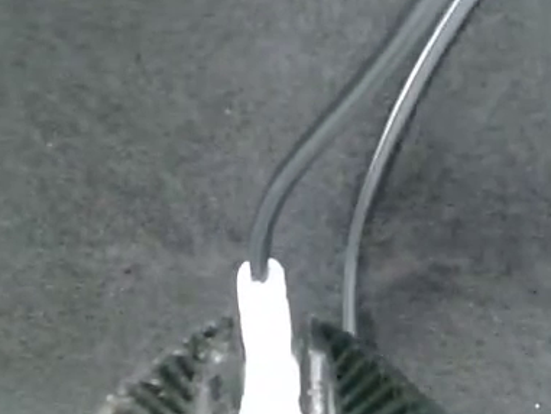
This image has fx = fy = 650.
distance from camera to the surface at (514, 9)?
13.0 cm
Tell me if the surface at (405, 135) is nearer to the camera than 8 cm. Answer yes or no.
no
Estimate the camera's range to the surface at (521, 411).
17.7 cm
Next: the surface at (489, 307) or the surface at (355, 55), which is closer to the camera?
the surface at (355, 55)
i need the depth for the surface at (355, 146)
14.6 cm
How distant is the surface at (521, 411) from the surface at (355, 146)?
9.2 cm
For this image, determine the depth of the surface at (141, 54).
14.0 cm
